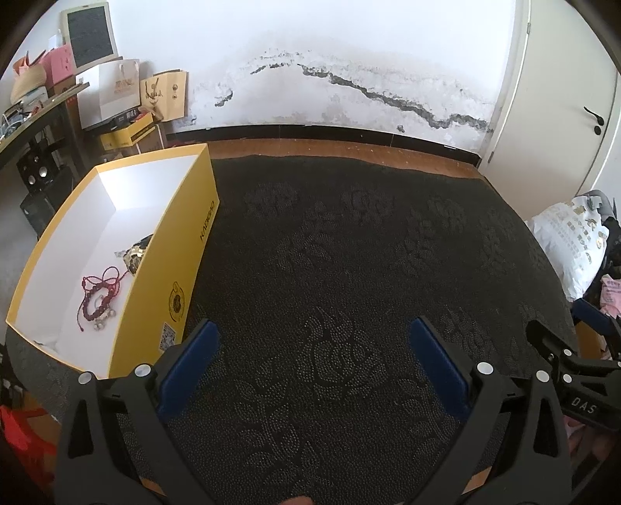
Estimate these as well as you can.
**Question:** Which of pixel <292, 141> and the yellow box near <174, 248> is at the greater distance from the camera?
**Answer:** pixel <292, 141>

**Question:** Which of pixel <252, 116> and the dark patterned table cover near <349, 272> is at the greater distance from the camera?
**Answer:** pixel <252, 116>

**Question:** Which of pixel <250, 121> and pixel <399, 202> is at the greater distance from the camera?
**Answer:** pixel <250, 121>

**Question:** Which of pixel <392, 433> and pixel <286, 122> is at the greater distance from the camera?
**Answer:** pixel <286, 122>

